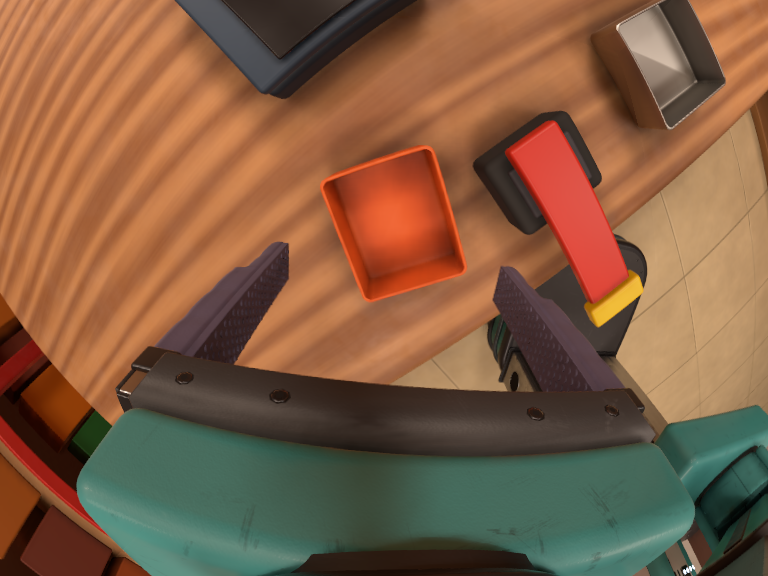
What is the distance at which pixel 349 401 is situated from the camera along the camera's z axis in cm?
7.2

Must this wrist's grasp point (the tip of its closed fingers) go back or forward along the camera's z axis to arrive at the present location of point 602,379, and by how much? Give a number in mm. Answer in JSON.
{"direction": "back", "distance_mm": 106}

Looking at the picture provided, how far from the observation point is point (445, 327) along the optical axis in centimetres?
39.5

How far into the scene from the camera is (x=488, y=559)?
0.037 metres

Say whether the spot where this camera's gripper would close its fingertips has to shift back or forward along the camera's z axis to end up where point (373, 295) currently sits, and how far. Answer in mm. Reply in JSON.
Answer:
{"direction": "forward", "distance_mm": 119}

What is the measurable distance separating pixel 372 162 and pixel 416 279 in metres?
0.117

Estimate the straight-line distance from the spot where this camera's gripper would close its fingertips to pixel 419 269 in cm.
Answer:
14.2

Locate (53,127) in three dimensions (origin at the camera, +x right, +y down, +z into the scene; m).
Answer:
(-0.454, -0.221, 0.282)

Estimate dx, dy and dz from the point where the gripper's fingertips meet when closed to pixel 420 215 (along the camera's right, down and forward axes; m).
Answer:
(0.030, -0.063, 0.131)

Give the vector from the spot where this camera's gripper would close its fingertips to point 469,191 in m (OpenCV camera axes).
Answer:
(0.079, -0.087, 0.123)

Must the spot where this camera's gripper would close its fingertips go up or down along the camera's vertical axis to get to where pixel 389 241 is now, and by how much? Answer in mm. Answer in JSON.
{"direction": "up", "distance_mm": 38}

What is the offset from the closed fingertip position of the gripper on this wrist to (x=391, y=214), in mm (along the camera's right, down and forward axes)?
(1, -63, 131)

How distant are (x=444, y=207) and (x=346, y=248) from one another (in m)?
0.098

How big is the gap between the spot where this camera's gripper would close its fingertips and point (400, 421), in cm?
14.5

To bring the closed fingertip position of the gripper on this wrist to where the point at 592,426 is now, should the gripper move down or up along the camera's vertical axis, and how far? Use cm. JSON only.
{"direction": "down", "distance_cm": 4.3}

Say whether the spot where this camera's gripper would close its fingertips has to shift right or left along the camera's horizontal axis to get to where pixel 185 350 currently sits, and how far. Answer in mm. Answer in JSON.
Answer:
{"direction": "left", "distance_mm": 68}

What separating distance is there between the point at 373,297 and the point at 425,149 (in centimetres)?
14.4

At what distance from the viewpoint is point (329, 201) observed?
0.287 m

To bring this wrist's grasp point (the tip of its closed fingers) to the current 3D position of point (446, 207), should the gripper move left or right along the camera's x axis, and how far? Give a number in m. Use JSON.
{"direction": "right", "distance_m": 0.049}

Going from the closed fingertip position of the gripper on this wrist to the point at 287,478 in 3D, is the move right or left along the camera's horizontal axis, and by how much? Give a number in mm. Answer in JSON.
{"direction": "left", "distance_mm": 23}
